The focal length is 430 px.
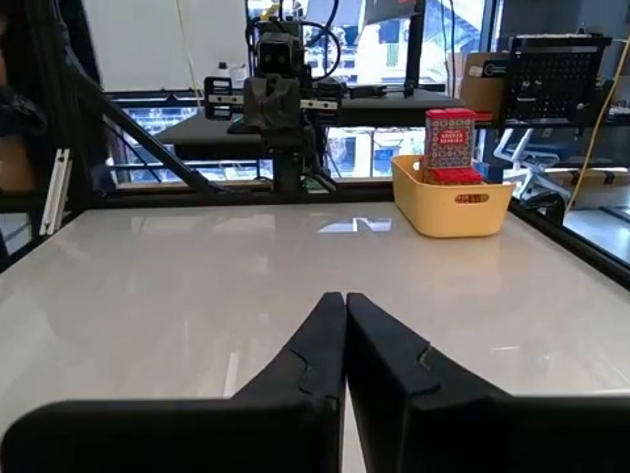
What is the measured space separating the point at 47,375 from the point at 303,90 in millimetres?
430

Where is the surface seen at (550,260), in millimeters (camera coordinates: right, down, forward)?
(293, 30, 534)

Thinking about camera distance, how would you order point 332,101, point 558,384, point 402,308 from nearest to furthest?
point 558,384 < point 402,308 < point 332,101

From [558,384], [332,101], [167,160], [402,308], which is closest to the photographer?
[558,384]

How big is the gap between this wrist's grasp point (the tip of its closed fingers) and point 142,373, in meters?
0.28

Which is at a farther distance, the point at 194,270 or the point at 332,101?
the point at 332,101

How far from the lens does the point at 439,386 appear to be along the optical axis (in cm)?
6.1

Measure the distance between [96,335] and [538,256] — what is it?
0.52 m

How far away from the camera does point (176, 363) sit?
345 millimetres

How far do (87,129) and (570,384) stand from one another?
75.3cm

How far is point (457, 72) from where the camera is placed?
217.3cm

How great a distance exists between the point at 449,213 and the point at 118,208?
0.54 meters

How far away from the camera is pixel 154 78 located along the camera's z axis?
3.38 meters

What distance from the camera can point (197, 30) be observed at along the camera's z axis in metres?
3.30

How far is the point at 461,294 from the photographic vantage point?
45.6 cm

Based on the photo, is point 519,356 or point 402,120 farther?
point 402,120

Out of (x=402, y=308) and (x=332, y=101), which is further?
(x=332, y=101)

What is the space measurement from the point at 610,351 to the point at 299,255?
33.4 centimetres

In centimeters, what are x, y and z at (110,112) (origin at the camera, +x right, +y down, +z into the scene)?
(-34.4, -20.9, 70.5)

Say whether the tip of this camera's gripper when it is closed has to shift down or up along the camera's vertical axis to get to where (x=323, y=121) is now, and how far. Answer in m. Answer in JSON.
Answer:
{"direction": "up", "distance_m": 0.175}

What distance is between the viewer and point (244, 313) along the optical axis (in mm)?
418

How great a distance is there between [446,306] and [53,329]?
380 millimetres

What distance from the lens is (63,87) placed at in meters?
0.65

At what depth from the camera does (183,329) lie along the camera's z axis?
0.39 m

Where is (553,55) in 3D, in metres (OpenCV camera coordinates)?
(1.143, -0.867, 2.054)

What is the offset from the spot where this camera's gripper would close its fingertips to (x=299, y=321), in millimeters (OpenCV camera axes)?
(-23, 62, 297)

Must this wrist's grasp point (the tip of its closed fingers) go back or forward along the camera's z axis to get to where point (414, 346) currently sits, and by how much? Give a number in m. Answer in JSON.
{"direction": "back", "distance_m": 0.035}
